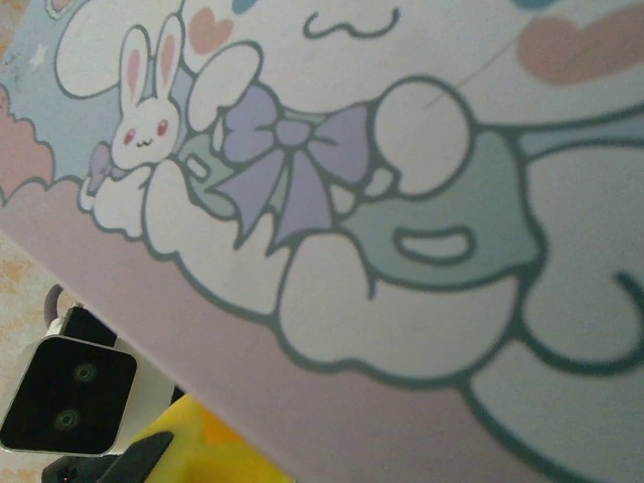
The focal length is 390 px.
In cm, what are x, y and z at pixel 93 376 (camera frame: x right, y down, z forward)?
(-9.8, 5.8, 16.3)

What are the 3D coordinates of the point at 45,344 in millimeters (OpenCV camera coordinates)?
(-112, 43, 156)

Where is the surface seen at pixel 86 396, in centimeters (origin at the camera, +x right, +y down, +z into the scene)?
(-9.8, 6.5, 16.0)

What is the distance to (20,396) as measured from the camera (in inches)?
5.71

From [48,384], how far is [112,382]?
23 millimetres

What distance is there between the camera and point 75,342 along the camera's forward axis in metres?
0.164

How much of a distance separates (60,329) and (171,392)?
2.19 inches

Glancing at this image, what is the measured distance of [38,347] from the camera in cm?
15.4

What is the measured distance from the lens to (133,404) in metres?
0.172

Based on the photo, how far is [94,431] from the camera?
0.159 meters

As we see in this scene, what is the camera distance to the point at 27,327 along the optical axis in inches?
22.80

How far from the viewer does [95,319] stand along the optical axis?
0.176 metres

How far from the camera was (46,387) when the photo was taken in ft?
0.495

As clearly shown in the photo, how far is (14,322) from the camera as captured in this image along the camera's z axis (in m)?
0.575
